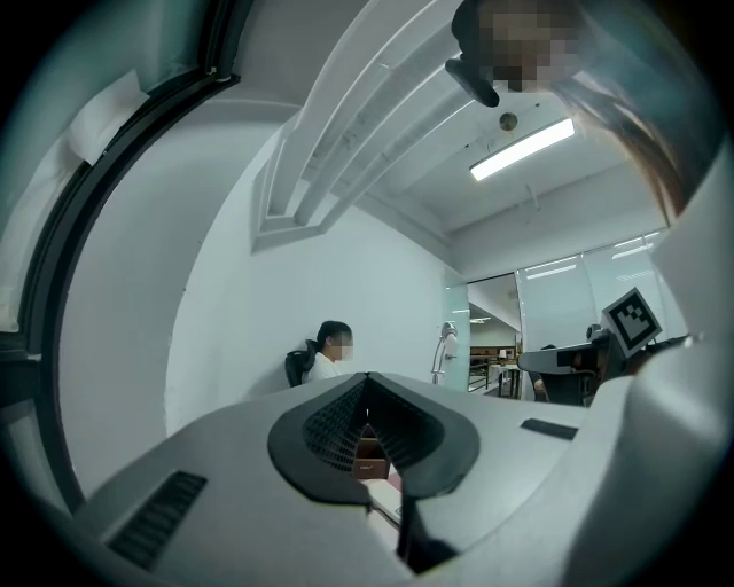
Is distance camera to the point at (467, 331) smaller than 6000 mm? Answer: yes
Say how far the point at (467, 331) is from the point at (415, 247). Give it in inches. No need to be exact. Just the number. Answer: 72
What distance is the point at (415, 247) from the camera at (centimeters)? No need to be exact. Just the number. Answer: 240
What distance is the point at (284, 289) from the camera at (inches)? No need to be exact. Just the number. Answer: 50
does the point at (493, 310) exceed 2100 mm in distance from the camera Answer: yes
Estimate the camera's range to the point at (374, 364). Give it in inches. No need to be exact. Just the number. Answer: 62
